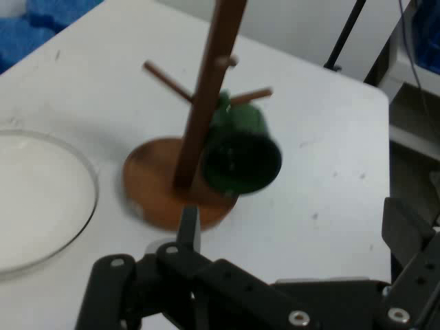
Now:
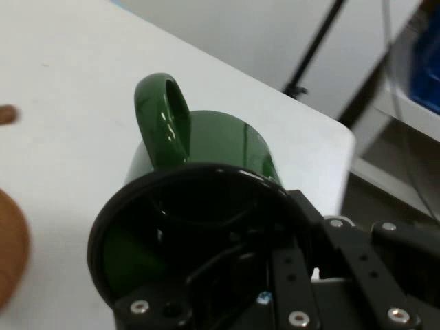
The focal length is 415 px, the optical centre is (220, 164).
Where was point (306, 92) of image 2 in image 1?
[341, 69]
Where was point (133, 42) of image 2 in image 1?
hidden
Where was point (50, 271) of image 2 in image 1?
hidden
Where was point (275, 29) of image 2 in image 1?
[305, 22]
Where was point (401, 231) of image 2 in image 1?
on the gripper
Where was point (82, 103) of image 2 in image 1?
hidden
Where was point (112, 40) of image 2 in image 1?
hidden
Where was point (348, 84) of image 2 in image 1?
[367, 59]
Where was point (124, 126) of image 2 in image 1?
hidden
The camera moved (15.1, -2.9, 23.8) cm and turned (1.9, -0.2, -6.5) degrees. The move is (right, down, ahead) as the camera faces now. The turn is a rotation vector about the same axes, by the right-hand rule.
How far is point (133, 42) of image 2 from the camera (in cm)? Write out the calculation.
In image 1: hidden, so can't triangulate
Estimated depth ≈ 56.5 cm
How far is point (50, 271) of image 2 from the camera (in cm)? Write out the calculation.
In image 1: hidden, so can't triangulate
Estimated depth ≈ 31.5 cm
